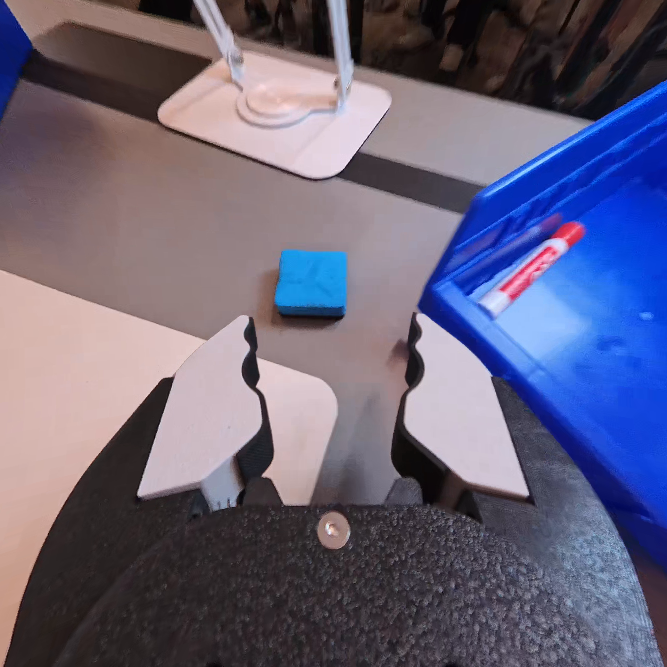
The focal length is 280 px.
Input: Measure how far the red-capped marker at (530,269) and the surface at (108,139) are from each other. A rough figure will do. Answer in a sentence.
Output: As the crow flies, the red-capped marker at (530,269) to the surface at (108,139) is 43 cm.
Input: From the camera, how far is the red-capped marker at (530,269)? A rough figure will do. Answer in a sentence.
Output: Along the camera's viewing axis, the red-capped marker at (530,269) is 20 cm out.
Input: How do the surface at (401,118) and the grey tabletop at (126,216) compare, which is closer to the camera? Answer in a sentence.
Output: Between the surface at (401,118) and the grey tabletop at (126,216), the lens is nearest to the grey tabletop at (126,216).
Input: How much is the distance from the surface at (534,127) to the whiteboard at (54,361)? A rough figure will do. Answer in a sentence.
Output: The segment joining the surface at (534,127) and the whiteboard at (54,361) has a length of 49 cm.
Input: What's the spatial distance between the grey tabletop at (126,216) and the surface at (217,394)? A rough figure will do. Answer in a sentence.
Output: The real-world distance between the grey tabletop at (126,216) and the surface at (217,394) is approximately 26 cm.
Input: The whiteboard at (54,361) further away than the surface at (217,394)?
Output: Yep.
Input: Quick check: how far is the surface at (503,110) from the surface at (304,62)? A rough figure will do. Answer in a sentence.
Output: The segment joining the surface at (503,110) and the surface at (304,62) has a length of 25 cm.
